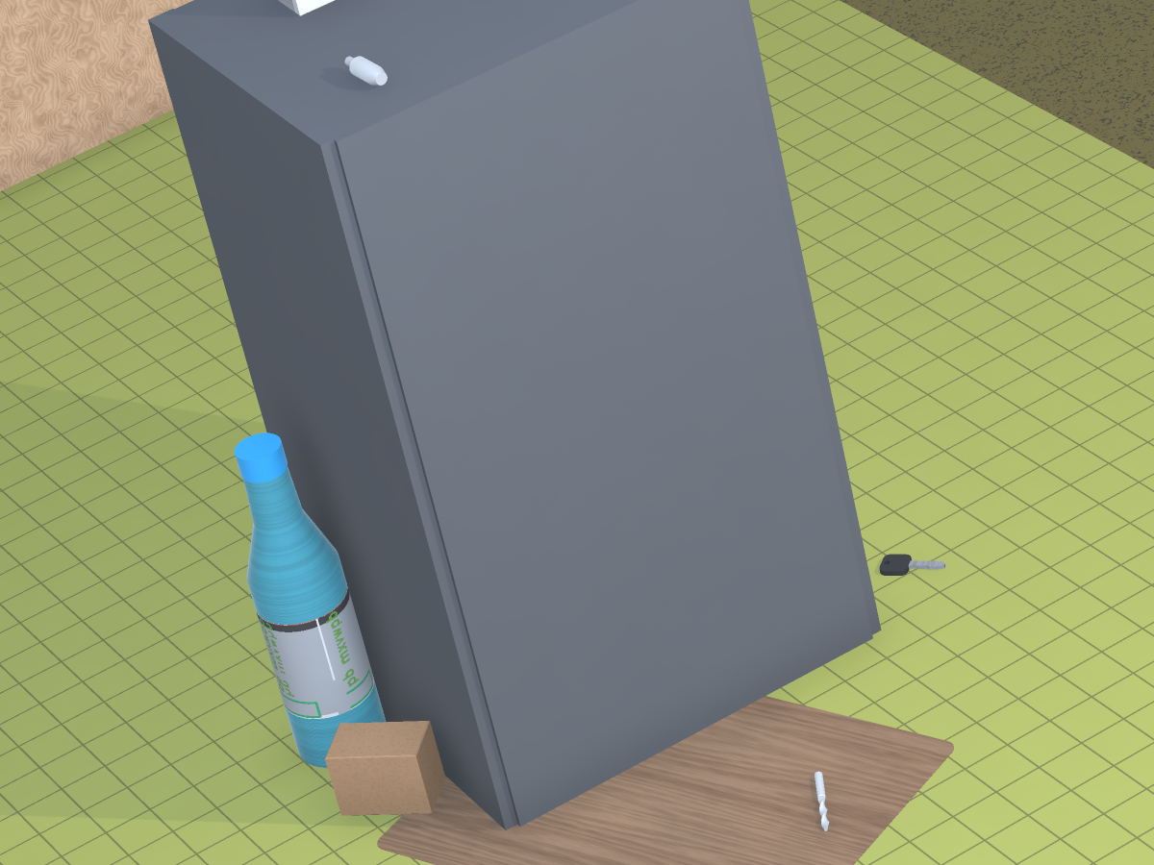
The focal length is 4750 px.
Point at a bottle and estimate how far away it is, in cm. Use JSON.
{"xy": [303, 607], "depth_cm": 298.0}
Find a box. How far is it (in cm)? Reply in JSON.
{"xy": [385, 768], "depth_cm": 297.1}
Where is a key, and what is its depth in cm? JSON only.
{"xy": [904, 564], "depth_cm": 310.0}
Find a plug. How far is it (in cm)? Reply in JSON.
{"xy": [366, 70], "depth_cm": 273.1}
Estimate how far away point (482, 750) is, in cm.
292.4
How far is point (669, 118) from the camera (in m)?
2.802
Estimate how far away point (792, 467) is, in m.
2.955
